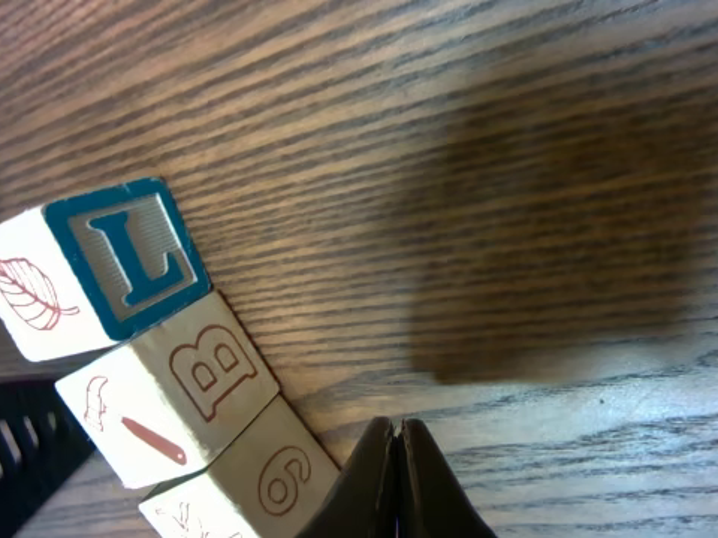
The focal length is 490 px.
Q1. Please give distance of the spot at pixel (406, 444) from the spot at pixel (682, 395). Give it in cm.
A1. 5.4 centimeters

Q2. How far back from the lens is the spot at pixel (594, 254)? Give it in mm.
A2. 84 millimeters

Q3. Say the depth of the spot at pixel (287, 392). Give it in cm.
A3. 12.7 centimeters

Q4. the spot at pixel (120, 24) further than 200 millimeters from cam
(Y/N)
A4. N

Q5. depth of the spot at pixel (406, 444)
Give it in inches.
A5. 3.1 inches

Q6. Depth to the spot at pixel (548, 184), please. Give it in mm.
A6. 83 millimeters

